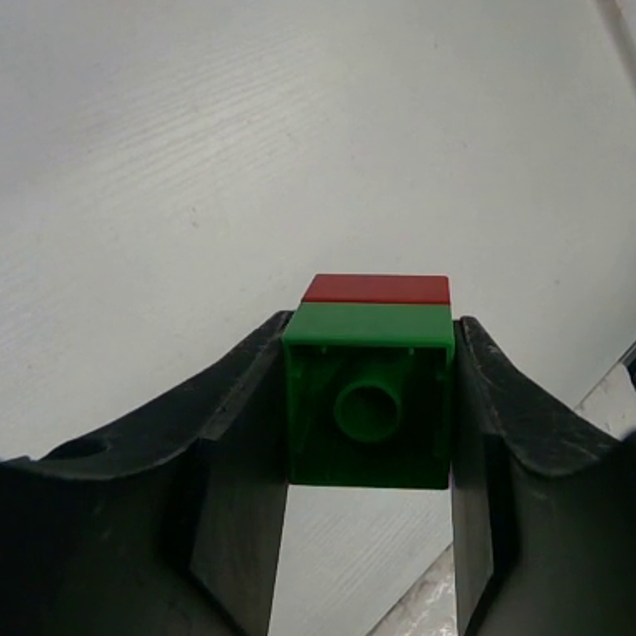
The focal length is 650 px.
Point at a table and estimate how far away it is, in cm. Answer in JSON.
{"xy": [283, 146], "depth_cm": 36.6}
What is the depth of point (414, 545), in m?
0.41
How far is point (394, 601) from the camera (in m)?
0.40
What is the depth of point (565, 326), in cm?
49.3
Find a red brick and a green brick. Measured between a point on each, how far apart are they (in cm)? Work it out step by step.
Red brick: pixel (376, 289), depth ≈ 14.4 cm
Green brick: pixel (367, 387), depth ≈ 12.4 cm
Gap across the image ≈ 1.8 cm
Depth gap = 14.4 - 12.4 = 2.0 cm
Straight-line distance = √(gap across the image² + depth gap²) = √(1.8² + 2.0²) = 2.7 cm
